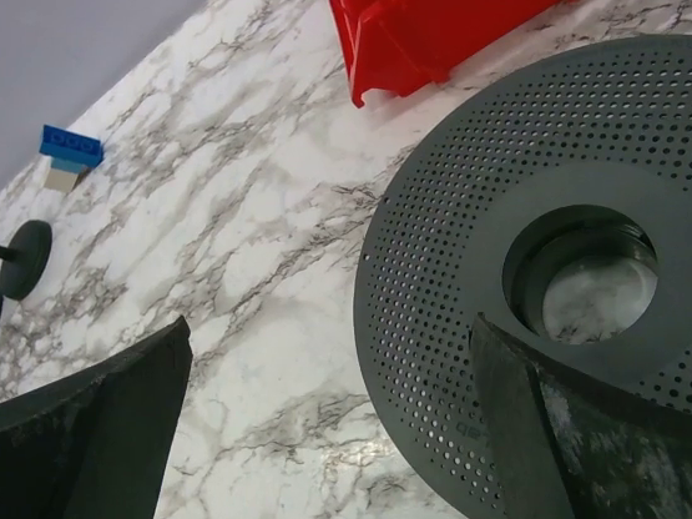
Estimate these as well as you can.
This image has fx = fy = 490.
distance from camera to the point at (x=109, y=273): 20.5 inches
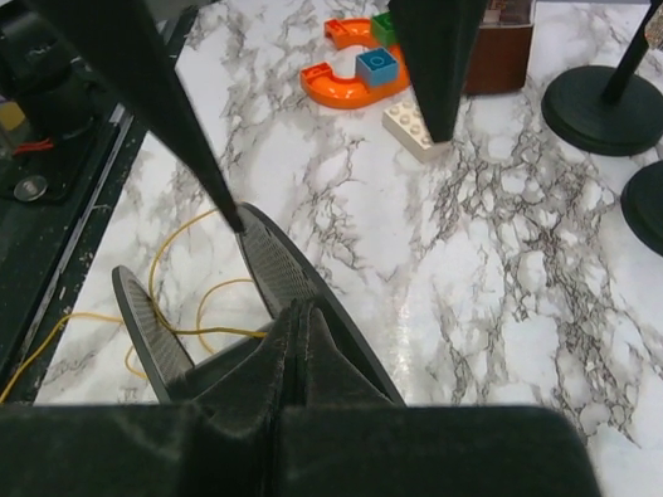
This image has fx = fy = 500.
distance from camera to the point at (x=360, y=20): 22.3 inches
